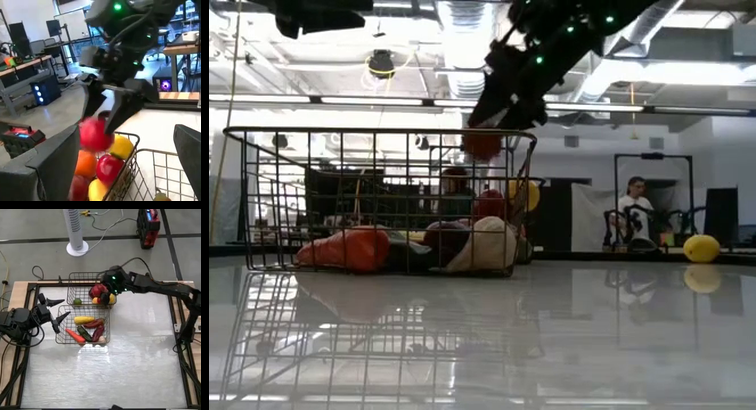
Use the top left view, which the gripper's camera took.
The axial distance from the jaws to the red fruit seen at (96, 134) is 0.166 m.
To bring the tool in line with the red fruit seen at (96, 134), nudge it left.
